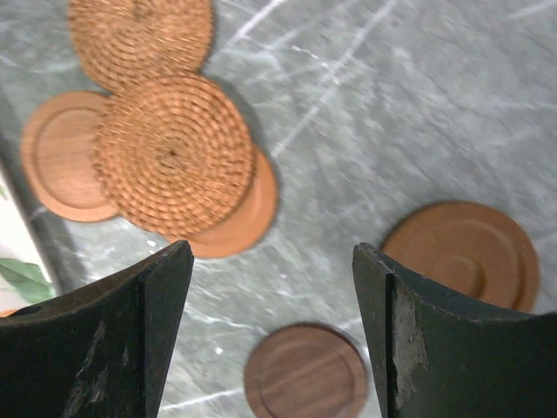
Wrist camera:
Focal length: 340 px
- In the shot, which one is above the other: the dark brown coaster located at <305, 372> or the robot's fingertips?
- The robot's fingertips.
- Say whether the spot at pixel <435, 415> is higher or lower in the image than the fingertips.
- Lower.
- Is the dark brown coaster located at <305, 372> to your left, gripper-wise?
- Nope.
